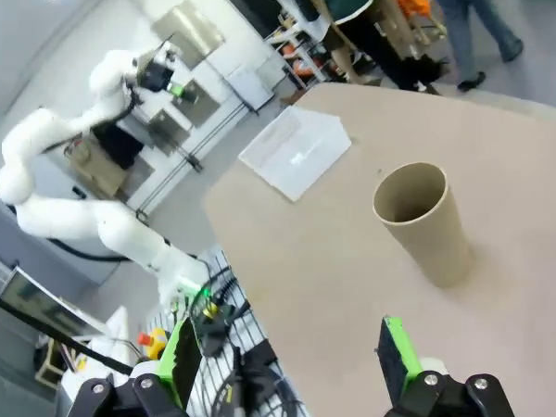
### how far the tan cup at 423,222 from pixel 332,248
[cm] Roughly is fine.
29 cm

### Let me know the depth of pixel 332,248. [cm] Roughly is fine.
58 cm

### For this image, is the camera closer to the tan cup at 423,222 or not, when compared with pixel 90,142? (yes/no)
Yes

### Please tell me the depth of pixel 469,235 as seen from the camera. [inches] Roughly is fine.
17 in

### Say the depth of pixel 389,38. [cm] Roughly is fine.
215 cm

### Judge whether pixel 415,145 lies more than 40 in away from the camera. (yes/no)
No

